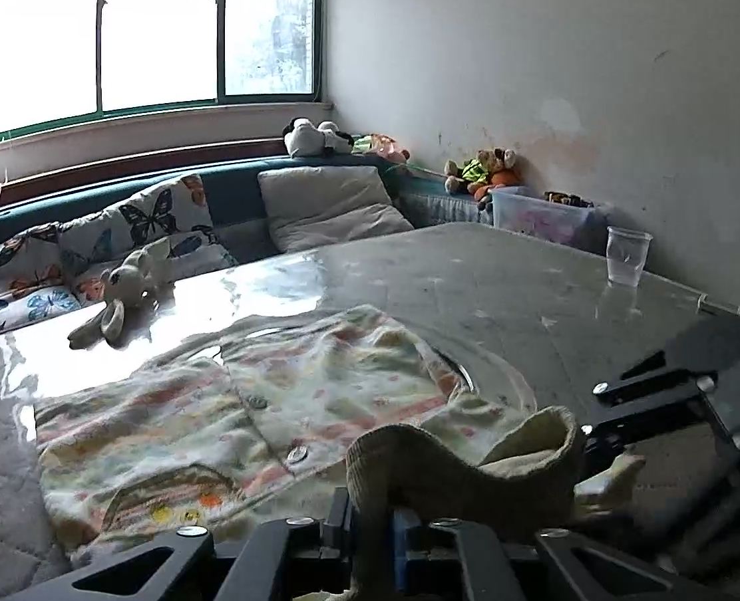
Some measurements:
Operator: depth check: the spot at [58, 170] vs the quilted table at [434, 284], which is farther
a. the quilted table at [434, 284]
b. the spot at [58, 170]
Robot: b
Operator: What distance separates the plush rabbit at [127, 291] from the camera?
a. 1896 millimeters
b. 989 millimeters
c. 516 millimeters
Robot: c
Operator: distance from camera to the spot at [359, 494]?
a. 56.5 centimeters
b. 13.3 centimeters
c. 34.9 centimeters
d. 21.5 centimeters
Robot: b
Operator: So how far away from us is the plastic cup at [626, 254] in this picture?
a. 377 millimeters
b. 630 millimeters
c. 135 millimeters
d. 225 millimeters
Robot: b
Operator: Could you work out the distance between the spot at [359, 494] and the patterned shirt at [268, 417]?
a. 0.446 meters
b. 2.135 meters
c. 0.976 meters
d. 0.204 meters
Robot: d
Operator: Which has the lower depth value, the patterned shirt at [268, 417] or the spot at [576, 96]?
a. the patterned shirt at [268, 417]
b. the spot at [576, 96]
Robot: a
